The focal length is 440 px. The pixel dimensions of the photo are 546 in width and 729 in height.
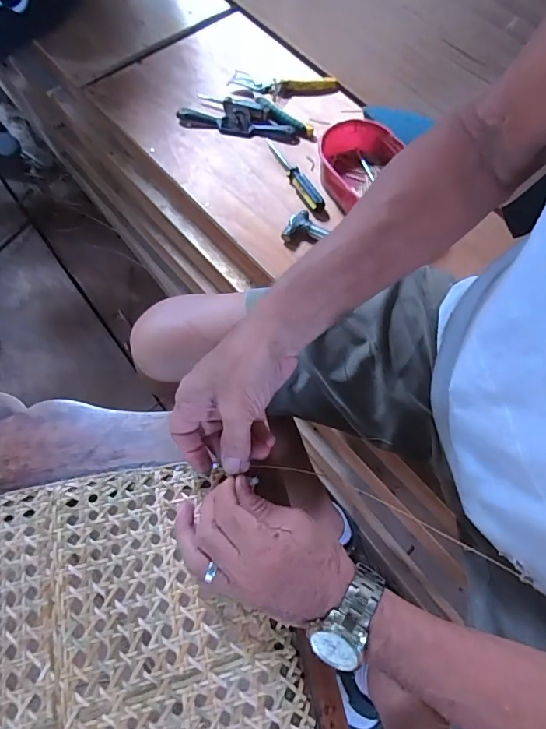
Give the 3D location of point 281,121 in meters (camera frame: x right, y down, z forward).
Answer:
(0.015, -0.399, 0.728)

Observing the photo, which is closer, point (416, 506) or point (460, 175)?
point (460, 175)

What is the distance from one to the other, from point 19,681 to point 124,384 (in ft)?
1.894

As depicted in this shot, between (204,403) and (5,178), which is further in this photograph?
(5,178)

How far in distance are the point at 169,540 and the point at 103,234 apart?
0.863 metres

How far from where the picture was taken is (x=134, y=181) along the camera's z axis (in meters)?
0.786

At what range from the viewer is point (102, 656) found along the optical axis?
0.355 meters

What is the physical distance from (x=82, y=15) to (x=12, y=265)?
0.514m

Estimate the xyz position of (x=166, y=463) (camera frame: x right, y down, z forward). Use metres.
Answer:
(-0.102, 0.096, 0.427)

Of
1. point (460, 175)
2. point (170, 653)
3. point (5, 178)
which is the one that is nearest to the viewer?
point (460, 175)

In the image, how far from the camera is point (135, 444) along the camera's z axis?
1.430 feet

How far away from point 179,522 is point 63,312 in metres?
0.720

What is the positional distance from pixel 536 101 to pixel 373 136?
457 mm

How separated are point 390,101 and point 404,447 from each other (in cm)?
54.1

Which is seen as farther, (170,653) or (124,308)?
(124,308)

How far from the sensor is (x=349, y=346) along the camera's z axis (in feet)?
1.523

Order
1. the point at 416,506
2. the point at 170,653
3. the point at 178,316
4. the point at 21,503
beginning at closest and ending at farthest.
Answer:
the point at 170,653, the point at 21,503, the point at 178,316, the point at 416,506

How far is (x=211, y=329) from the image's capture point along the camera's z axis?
45.9 cm

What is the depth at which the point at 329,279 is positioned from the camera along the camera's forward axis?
339 millimetres

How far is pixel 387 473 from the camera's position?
64.6cm

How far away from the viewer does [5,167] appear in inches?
42.61

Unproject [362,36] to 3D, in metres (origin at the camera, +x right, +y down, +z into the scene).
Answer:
(0.138, -0.507, 0.687)

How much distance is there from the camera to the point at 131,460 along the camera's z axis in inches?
16.84
